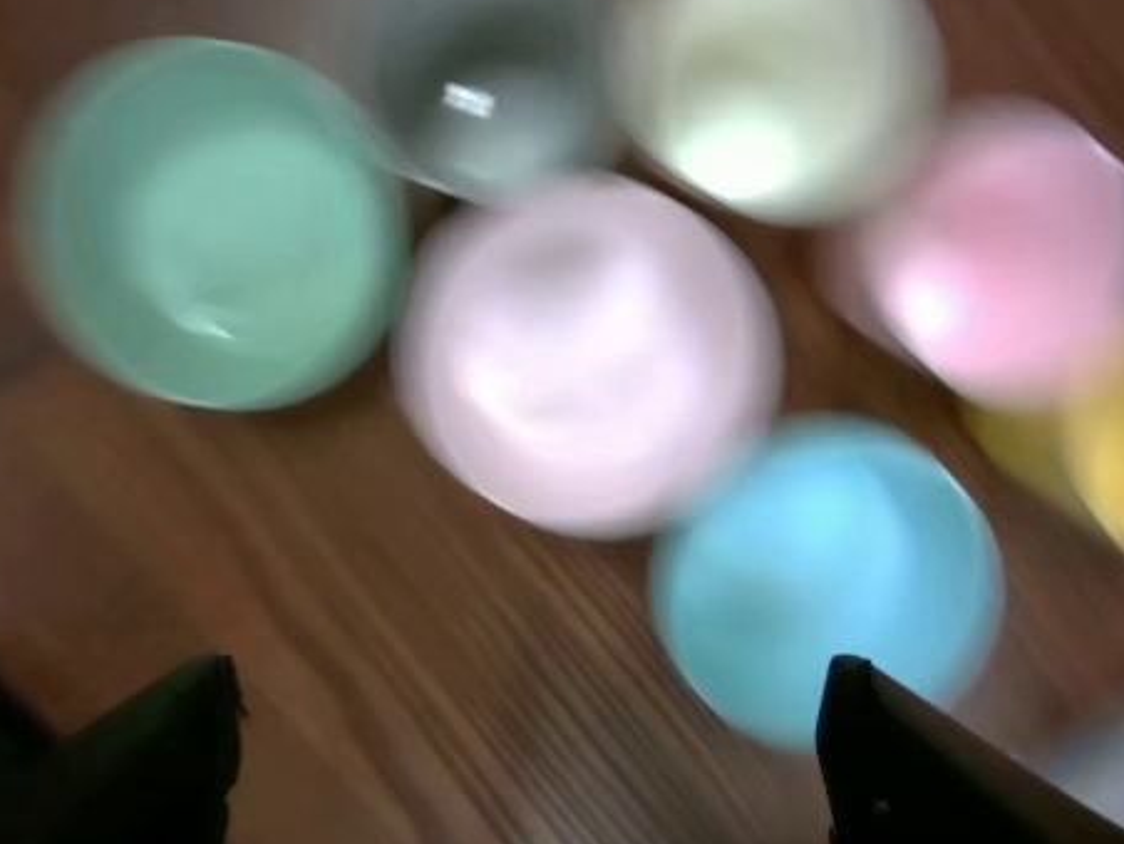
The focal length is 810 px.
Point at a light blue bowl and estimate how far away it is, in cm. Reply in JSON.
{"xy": [827, 559], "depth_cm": 33.3}
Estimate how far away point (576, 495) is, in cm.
32.6
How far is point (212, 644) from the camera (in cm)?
34.1
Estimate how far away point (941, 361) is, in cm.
23.9
